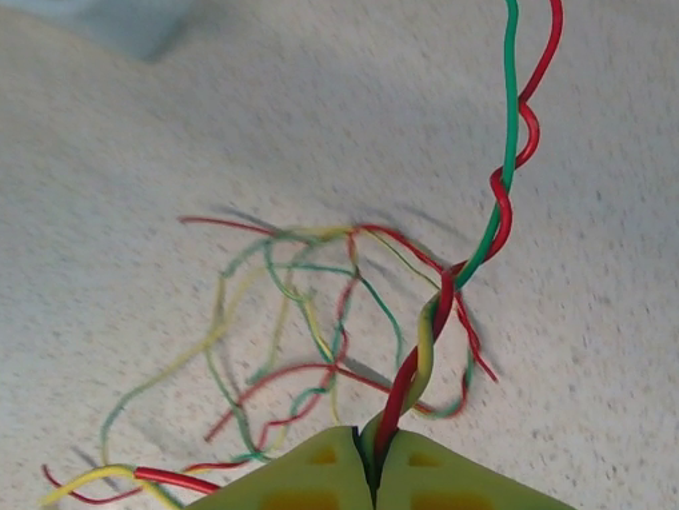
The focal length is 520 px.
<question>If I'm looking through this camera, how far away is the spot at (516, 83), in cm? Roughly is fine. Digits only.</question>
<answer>39</answer>
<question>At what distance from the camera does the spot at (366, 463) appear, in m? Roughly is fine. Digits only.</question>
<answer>0.08</answer>
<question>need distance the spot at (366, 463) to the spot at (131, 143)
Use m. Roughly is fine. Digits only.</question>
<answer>0.43</answer>
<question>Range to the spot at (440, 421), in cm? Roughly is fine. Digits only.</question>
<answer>32</answer>
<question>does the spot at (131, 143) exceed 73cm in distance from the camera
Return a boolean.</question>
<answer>False</answer>
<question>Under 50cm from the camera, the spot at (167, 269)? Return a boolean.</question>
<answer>True</answer>
